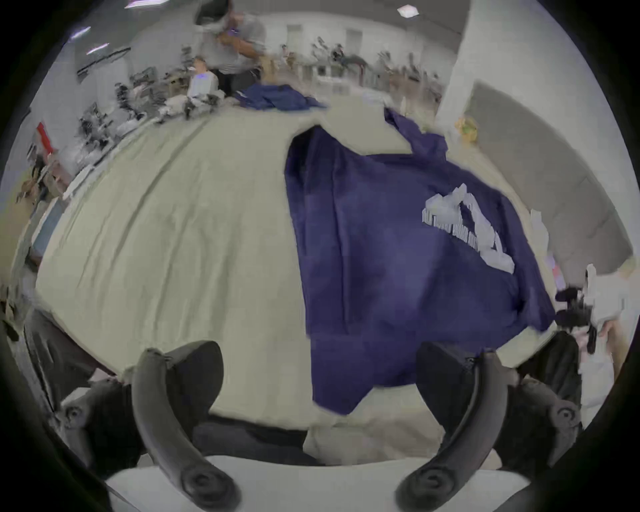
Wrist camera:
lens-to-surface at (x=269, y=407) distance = 6 inches
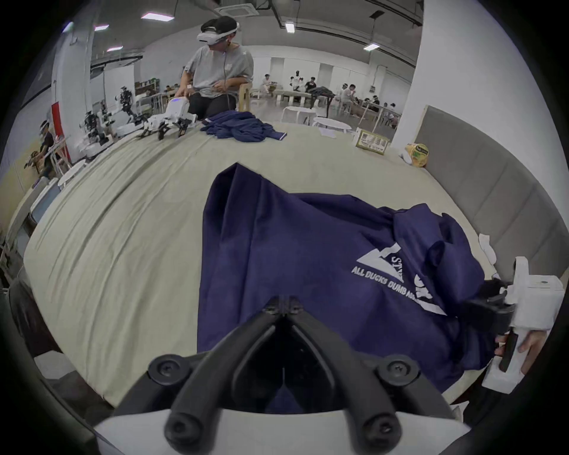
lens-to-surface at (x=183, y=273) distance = 8 inches
